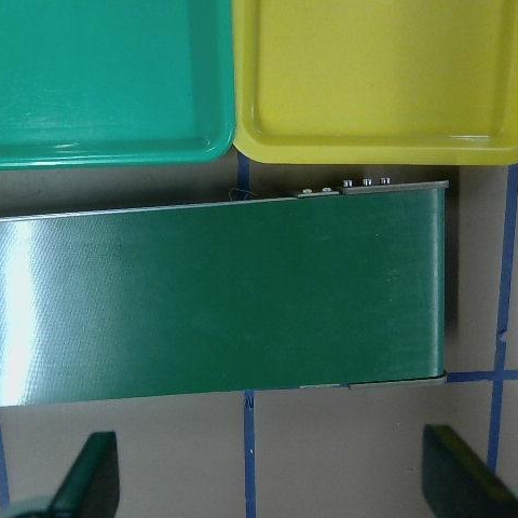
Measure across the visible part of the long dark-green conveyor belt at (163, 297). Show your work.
Real size ≈ 15.0 cm
Opposite edges: (158, 207), (170, 392)
Size in pixels = √((170 - 158)² + (392 - 207)²) = 185 px
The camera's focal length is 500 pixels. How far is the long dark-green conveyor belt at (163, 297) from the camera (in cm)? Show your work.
Distance from the camera = focal length · real size / size in pixels = 500 · 15.0 / 185 = 40.5 cm
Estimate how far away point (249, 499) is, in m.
0.502
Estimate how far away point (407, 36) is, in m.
0.414
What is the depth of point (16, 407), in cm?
47.9
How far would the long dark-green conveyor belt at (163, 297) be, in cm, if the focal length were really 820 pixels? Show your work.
Distance from the camera = focal length · real size / size in pixels = 820 · 15.0 / 185 = 66.5 cm
